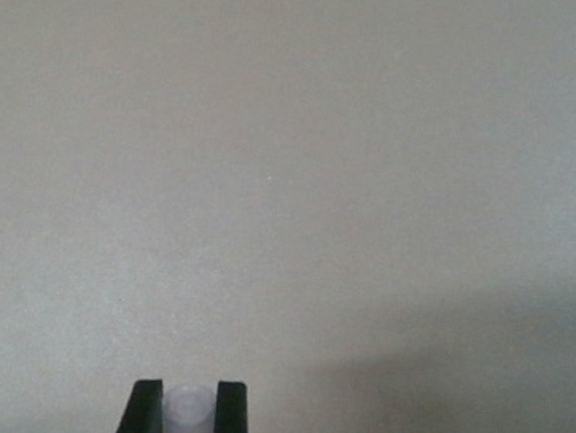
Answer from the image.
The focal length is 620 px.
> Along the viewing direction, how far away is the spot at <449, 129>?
Approx. 29 cm.
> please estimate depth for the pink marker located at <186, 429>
Approx. 15 cm.
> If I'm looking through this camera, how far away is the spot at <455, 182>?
Approx. 29 cm.
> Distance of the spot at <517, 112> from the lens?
Approx. 29 cm.
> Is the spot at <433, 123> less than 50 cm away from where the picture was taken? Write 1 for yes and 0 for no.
1
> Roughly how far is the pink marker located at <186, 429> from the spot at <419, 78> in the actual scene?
Approx. 20 cm.
